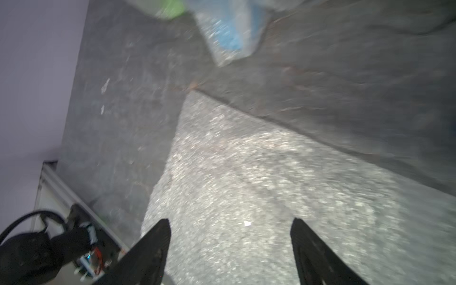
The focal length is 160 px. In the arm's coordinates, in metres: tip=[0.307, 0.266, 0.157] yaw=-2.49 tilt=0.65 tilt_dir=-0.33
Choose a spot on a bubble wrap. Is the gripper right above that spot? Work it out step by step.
Bubble wrap: at (249, 175)
Where the gripper would land: (269, 183)
Error right in the image: about -0.030 m
Error up in the image: about 0.008 m
Image right, in the arm's axes = (cos(yaw), sin(yaw)) = (cos(-2.49), sin(-2.49)) = (-0.795, -0.606)
Image up, in the arm's axes = (-sin(yaw), cos(yaw)) = (0.606, -0.795)
Move = error right * image right + error up * image up = -0.030 * (-0.795, -0.606) + 0.008 * (0.606, -0.795) = (0.029, 0.012) m
Target = tip + move = (0.307, 0.266) + (0.029, 0.012) = (0.336, 0.278) m
Length of the move = sqrt(0.029^2 + 0.012^2) = 0.031 m
Lined up (within 0.02 m)? 0.031 >= 0.02, so no
